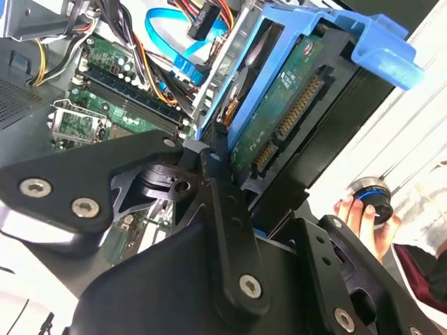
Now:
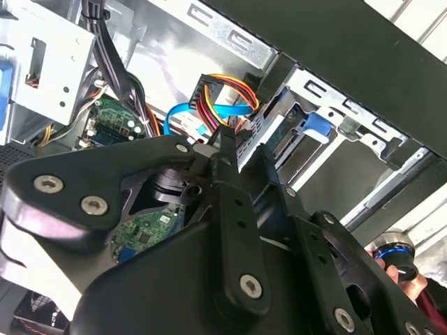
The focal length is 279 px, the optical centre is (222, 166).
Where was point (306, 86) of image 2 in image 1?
out of view
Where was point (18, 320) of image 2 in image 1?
hidden
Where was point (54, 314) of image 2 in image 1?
hidden
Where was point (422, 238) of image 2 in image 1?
[398, 185]
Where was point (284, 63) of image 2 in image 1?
out of view
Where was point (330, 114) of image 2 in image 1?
[289, 1]
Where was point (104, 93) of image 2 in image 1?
[95, 33]
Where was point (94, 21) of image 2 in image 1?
out of view
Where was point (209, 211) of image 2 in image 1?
on the gripper
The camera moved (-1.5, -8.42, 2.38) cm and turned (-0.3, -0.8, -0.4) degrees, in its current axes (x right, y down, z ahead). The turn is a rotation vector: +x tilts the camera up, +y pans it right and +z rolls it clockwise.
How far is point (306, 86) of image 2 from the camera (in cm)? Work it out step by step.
In image 1: out of view, so can't triangulate
Depth by eye ≈ 14.6 cm
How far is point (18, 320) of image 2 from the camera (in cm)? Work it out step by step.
In image 1: hidden, so can't triangulate
Depth by eye ≈ 30.8 cm
